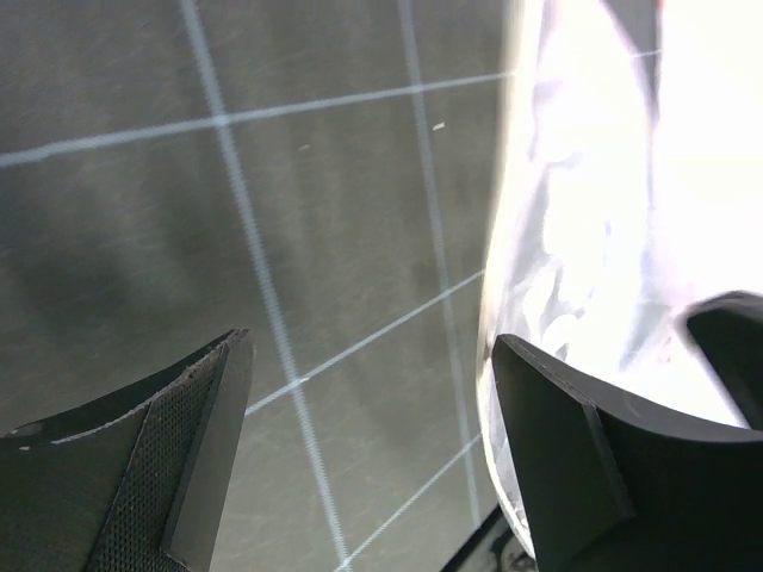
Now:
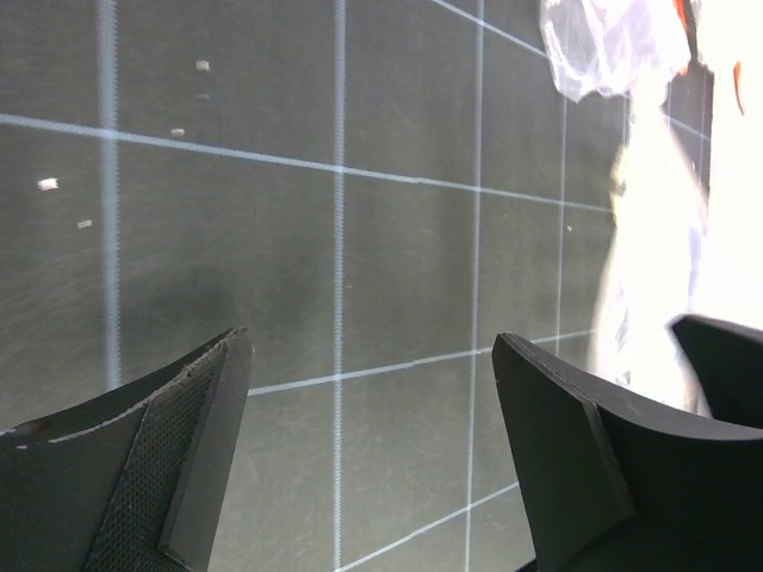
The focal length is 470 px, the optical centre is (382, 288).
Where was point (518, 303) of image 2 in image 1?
[362, 278]
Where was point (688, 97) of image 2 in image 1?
out of view
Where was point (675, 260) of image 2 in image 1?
[616, 114]
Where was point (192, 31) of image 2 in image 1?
out of view
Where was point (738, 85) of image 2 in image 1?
out of view
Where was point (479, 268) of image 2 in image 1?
[268, 257]
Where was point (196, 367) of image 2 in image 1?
on the gripper
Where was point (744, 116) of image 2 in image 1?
out of view
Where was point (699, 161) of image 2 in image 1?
out of view
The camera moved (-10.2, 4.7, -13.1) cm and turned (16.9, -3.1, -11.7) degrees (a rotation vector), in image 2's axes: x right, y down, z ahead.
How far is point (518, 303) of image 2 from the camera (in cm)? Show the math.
Match in image 1: (362, 278)
Lens distortion: small
Corrected for the turn = (362, 278) rotated by (-16.9, 3.1, 11.7) degrees = (375, 418)
Parallax in x = 375 − 518 = -143 px
Pixels from centre = 375 − 382 = -7 px
Depth = (focal length × move right − pixels from centre × move ahead) ÷ parallax = (470 × (-10.2) − (-7) × (-13.1)) ÷ (-143) = (-4794 − 91.7) ÷ (-143) = -4885.7 ÷ (-143) = 34.2 cm
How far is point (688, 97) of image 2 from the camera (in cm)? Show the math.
Match in image 1: out of view, so can't triangulate
Depth by eye ≈ 52.9 cm
